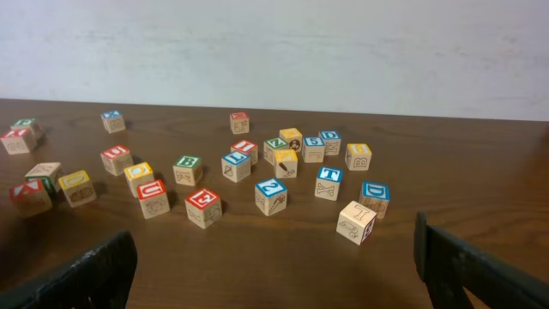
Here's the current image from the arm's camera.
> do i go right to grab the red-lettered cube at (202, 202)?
No.
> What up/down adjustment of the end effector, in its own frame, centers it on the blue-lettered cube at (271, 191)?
Move 11 cm down.
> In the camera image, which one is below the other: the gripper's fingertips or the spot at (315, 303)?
In the camera image, the spot at (315, 303) is below the gripper's fingertips.
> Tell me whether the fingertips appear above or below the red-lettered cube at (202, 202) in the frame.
In the frame, the fingertips are below the red-lettered cube at (202, 202).
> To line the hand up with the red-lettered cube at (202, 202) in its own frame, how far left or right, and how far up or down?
Shift 8 cm left and 11 cm down.
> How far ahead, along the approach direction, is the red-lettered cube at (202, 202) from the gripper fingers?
Something like 19 cm.
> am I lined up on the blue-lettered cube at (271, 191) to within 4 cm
No.
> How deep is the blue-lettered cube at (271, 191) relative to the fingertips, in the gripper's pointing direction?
Estimated 21 cm.
